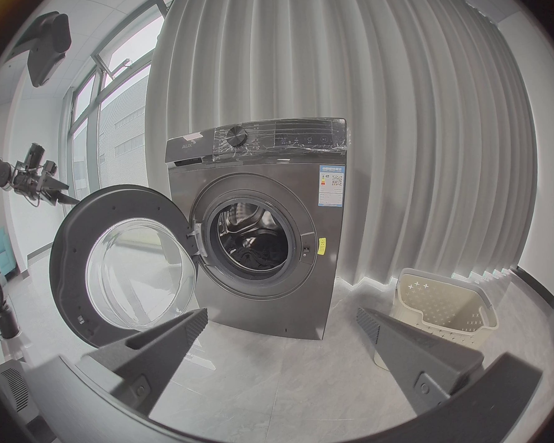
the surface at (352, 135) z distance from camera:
0.765 m
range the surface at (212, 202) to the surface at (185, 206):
0.119 m
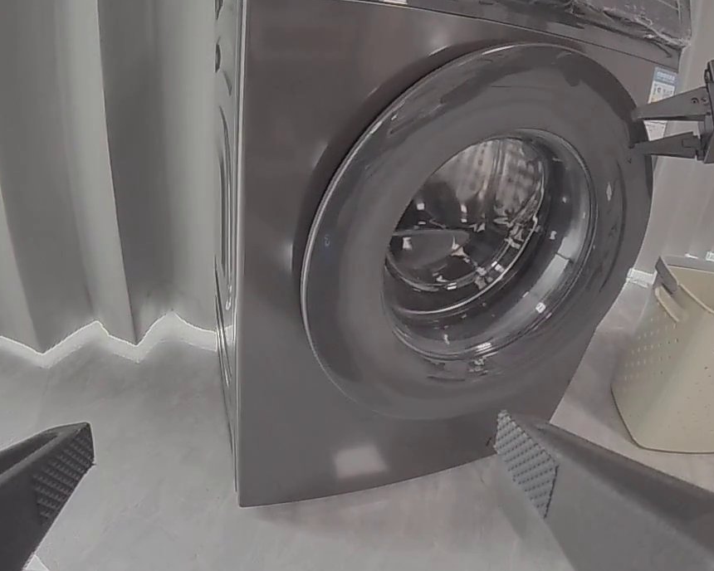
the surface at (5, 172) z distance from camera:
0.585 m
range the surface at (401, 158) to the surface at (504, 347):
0.366 m
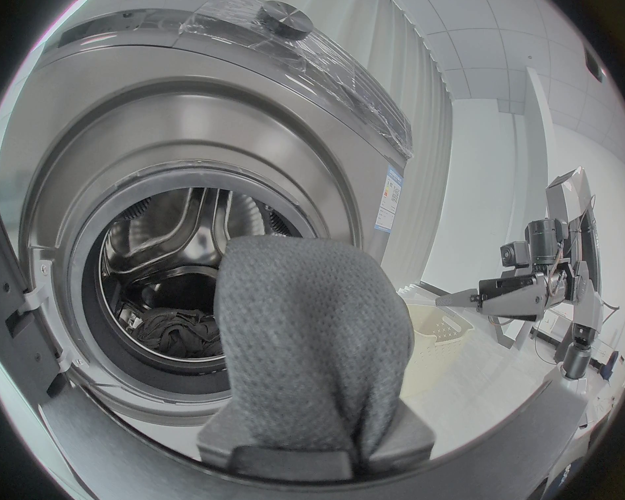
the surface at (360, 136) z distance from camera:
0.198 m
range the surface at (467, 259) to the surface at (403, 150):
2.201 m
